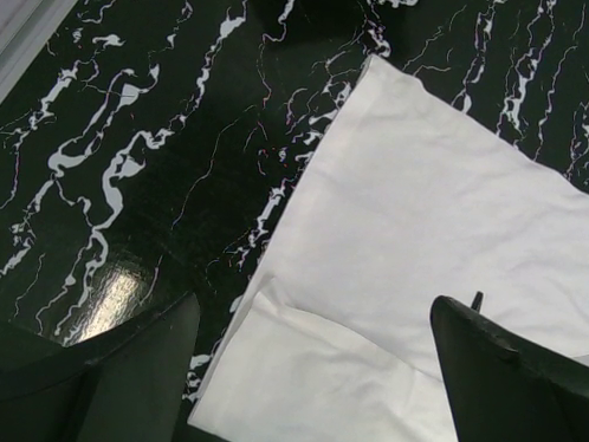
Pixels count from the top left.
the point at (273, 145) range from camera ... 16.1 in.
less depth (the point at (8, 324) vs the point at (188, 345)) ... The point at (188, 345).
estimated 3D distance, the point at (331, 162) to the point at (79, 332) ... 9.7 in.
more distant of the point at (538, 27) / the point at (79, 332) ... The point at (538, 27).
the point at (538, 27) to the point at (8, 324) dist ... 23.0 in.
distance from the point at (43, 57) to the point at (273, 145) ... 7.6 in.
